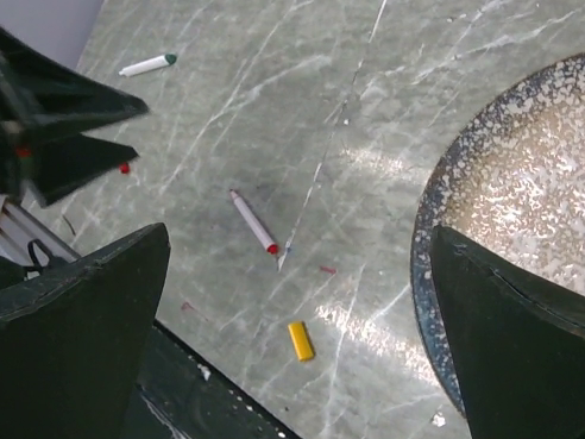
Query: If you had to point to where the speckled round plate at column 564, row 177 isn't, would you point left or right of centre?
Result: Left
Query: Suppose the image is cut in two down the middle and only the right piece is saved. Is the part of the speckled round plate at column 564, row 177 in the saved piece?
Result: Yes
